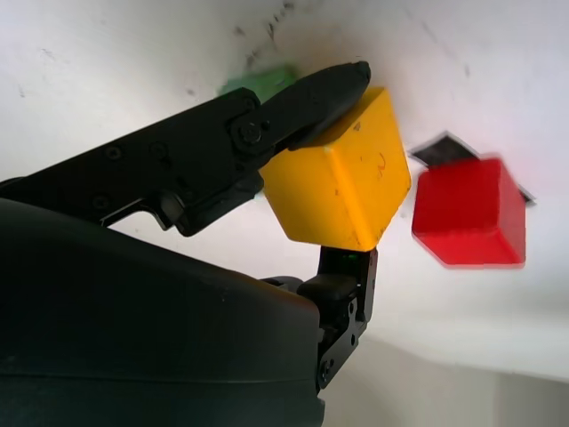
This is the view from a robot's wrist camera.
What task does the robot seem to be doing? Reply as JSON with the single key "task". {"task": "picking up or moving a block"}
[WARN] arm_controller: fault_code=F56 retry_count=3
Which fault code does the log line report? The log line reports fault code F56.
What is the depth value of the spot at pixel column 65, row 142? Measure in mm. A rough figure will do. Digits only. 350
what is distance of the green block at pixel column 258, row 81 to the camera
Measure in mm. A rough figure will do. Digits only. 192
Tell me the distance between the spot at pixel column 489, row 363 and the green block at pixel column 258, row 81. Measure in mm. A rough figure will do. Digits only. 797
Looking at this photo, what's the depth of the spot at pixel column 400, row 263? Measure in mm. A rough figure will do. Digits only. 373
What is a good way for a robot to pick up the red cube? Line the gripper up with two opposite flat sides of the red cube and squeeze firmly but gently before lifting.
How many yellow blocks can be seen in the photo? There is one yellow block.
